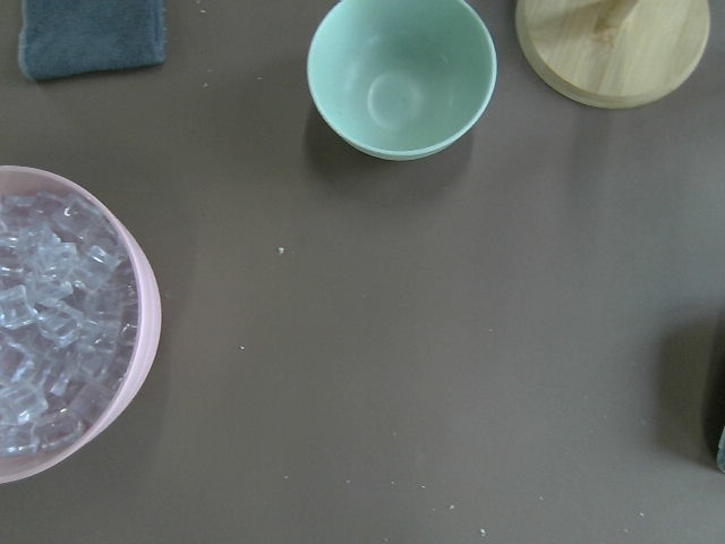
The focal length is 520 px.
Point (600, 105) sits 41 cm from the camera.
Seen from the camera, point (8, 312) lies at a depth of 36 cm.
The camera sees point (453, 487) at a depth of 38 cm.
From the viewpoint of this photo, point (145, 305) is 33 cm away.
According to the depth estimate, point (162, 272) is 42 cm from the camera.
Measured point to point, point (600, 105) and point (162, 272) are 37 cm apart.
